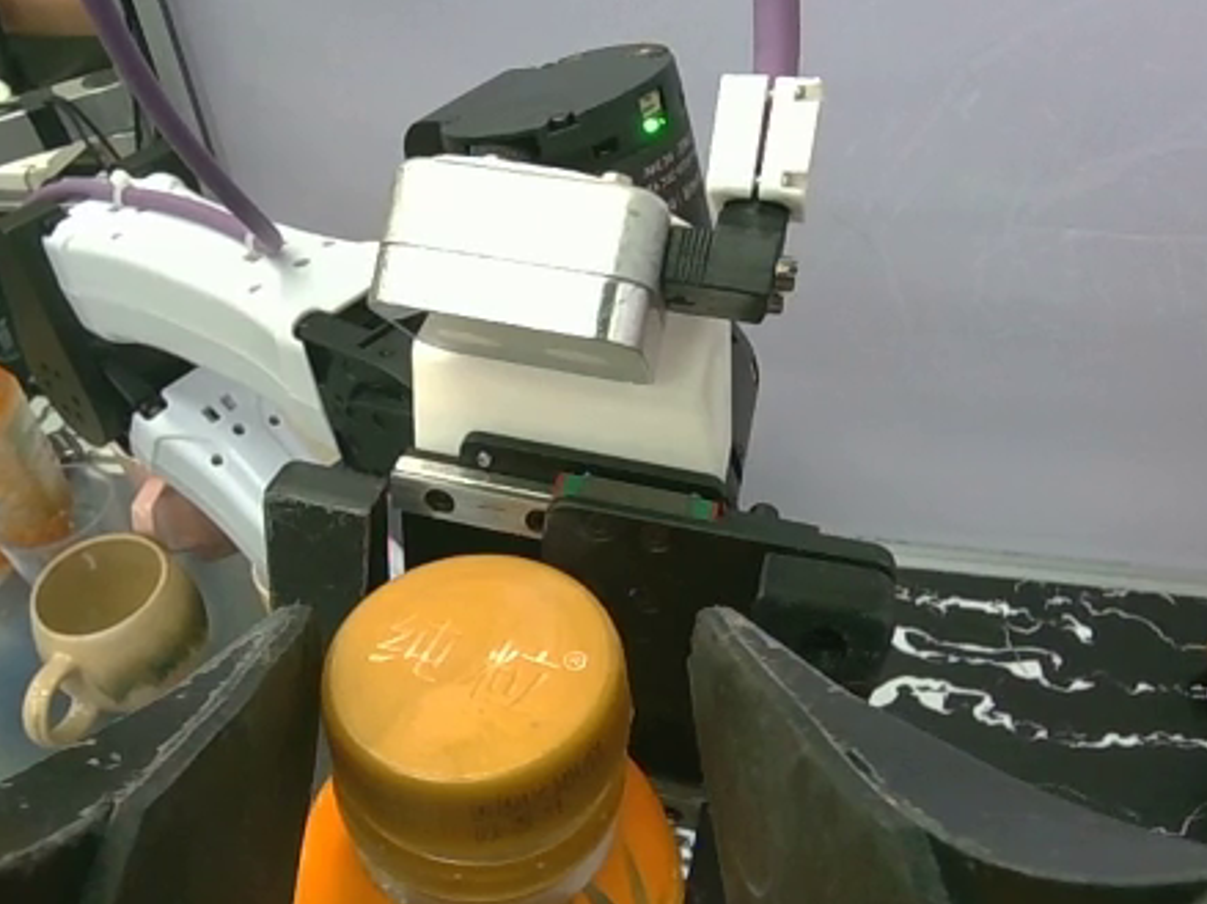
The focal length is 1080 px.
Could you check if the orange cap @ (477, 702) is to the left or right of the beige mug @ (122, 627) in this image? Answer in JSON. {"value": "right"}
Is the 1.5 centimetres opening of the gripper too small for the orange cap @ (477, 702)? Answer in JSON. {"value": true}
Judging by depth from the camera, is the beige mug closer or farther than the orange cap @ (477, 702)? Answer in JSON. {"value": "farther"}
